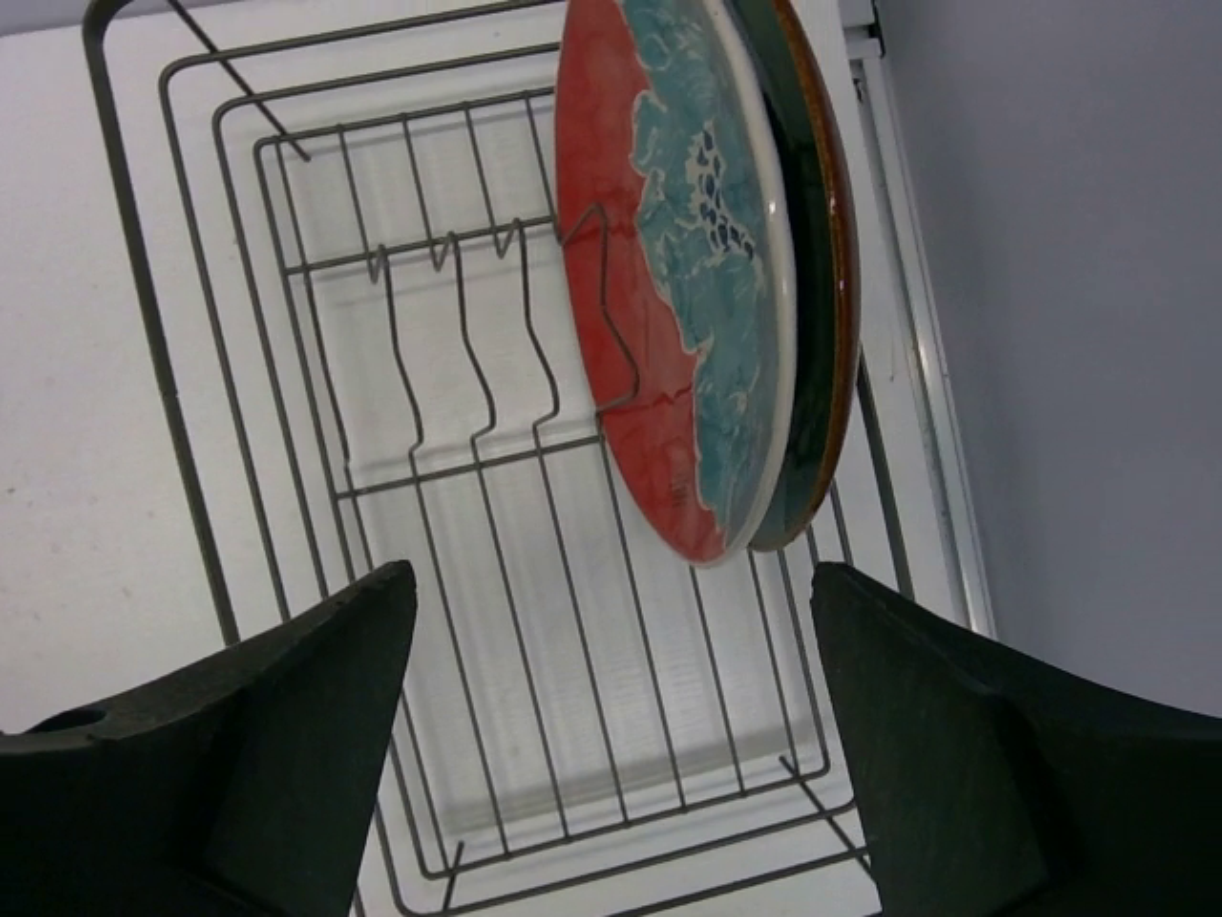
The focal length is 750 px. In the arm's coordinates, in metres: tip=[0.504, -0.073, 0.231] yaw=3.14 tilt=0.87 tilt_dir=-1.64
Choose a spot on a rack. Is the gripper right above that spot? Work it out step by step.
Rack: at (480, 465)
Going straight down, the gripper lands at: (576, 520)
Offset right in the image: about -0.048 m
Offset up in the image: about 0.029 m
Image right, in the arm's axes = (cos(yaw), sin(yaw)) = (cos(3.14), sin(3.14)) = (-1.000, 0.002)
Image up, in the arm's axes = (-sin(yaw), cos(yaw)) = (-0.002, -1.000)
Move = offset right * image right + offset up * image up = -0.048 * (-1.000, 0.002) + 0.029 * (-0.002, -1.000) = (0.048, -0.029) m
Target = tip + move = (0.504, -0.073) + (0.048, -0.029) = (0.552, -0.102) m
Length of the move = sqrt(0.048^2 + (-0.029)^2) = 0.056 m
Lined up (within 0.02 m)? 0.056 >= 0.02, so no
